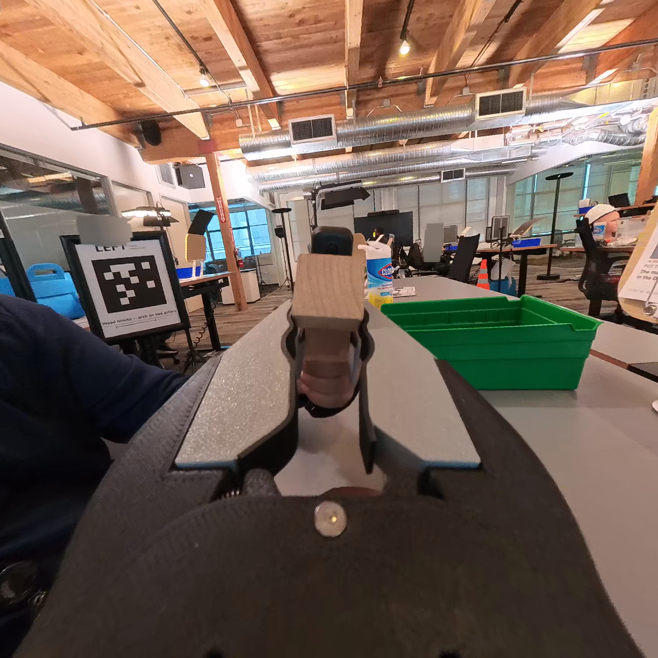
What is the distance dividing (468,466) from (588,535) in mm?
248

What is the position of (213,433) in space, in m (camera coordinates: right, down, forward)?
(-0.029, 0.026, 0.069)

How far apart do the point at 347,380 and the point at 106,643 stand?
23.7 cm

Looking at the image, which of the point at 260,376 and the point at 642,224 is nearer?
the point at 260,376

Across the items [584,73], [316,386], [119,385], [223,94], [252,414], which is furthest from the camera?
[584,73]

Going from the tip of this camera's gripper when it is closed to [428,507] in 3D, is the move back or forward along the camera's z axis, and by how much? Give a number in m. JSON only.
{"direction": "back", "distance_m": 0.101}

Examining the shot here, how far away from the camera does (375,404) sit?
0.077 meters

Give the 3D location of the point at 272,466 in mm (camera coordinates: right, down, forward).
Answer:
(-14, 36, 71)

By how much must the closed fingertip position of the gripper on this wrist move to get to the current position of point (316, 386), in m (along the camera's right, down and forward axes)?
(-0.012, 0.071, 0.119)

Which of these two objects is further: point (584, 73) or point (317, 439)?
point (584, 73)

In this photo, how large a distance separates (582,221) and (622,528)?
294.4 centimetres

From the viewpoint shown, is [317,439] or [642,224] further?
[642,224]

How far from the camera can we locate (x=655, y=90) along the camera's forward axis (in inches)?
156.79

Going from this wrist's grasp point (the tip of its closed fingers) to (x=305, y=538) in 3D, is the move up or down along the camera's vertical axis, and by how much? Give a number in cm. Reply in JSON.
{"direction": "down", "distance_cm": 5.0}

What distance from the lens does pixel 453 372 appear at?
89mm

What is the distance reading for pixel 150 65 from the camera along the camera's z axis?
3265 millimetres

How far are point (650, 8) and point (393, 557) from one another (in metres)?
6.614

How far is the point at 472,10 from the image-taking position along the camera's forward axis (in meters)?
2.774

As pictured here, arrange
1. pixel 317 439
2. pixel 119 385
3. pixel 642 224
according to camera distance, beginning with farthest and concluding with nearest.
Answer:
pixel 642 224 > pixel 119 385 > pixel 317 439

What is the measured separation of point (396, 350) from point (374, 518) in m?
0.057

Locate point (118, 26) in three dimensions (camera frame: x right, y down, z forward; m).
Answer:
(-2.129, -3.061, 2.791)

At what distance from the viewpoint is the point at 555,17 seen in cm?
330.9

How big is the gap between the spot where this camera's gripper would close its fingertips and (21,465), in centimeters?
37.4

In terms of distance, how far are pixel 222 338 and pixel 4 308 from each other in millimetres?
3576

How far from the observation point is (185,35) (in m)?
3.000

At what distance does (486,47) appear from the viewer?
3.760 meters

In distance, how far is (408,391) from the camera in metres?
0.082
